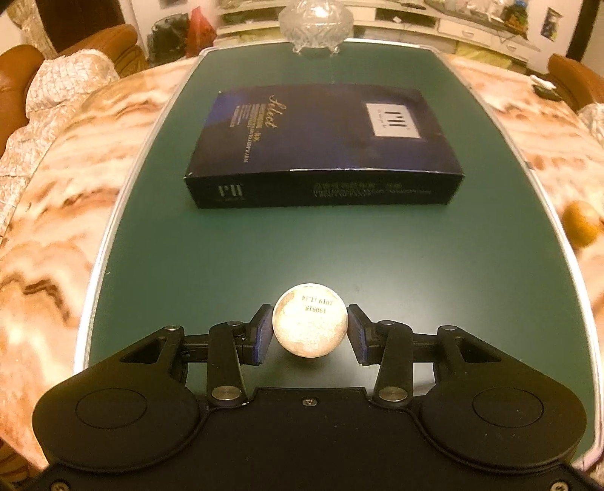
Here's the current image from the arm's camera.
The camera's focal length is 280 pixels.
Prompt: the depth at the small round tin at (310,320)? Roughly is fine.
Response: 14 centimetres

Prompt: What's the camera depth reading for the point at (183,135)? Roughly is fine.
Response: 35 centimetres

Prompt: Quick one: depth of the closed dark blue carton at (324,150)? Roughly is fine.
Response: 26 centimetres

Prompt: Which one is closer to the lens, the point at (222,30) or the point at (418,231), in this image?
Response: The point at (418,231)

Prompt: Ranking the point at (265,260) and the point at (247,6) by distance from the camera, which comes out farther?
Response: The point at (247,6)

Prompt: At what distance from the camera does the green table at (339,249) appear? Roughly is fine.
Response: 26 centimetres

